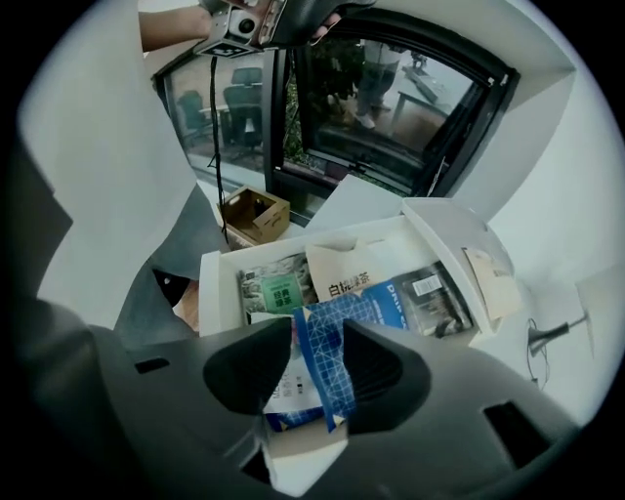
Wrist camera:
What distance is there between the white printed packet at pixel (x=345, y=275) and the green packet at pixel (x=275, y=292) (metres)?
Approx. 0.070 metres
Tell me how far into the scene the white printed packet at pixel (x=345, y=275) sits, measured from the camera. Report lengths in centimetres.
Approx. 14.3 centimetres
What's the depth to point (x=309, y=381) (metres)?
Approx. 0.093 metres
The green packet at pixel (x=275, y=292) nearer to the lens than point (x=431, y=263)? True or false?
True
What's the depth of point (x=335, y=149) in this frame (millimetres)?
Approx. 884 millimetres
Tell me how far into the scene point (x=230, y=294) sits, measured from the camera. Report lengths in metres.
Approx. 0.119 metres
